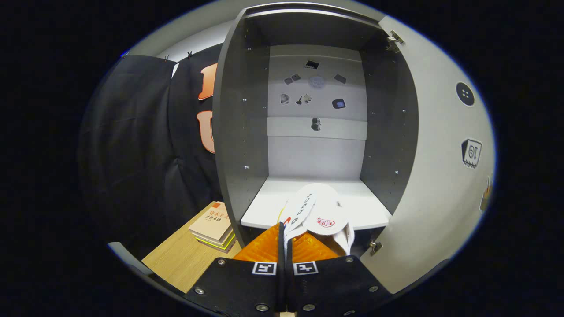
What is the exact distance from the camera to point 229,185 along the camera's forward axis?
9.22 inches

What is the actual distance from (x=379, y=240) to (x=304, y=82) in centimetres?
59.1

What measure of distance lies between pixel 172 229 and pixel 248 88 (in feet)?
3.885

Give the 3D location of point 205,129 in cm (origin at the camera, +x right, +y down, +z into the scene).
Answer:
(-43.0, -21.6, 68.0)

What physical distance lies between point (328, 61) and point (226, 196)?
1.905ft

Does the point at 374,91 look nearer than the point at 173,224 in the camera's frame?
Yes

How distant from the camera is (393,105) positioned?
255 millimetres

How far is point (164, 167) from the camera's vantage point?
71.2 cm

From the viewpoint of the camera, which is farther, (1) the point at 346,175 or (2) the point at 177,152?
(2) the point at 177,152

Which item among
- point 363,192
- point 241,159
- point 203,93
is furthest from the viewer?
point 203,93

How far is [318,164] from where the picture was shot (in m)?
0.511

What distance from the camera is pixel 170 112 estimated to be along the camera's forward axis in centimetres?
65.5

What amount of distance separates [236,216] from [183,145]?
2.491ft

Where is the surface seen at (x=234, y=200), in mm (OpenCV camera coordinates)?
(-95, 76, 250)

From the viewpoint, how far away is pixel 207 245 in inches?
17.92

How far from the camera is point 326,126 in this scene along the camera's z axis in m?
0.466

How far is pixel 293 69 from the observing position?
16.20 inches

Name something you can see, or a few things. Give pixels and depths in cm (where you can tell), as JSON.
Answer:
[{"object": "black booth cloth", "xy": [141, 145]}, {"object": "wooden table", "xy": [180, 259]}, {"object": "grey shoe cabinet", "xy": [240, 145], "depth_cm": 27.3}]
